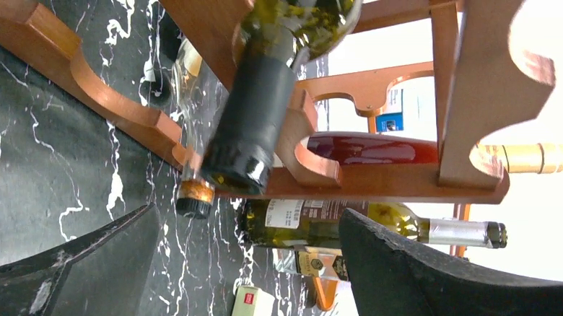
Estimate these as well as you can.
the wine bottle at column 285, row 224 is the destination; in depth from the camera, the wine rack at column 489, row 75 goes farther
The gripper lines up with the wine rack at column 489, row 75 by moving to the right.
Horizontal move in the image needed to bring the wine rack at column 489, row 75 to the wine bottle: left.
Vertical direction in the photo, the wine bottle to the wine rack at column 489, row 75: up.
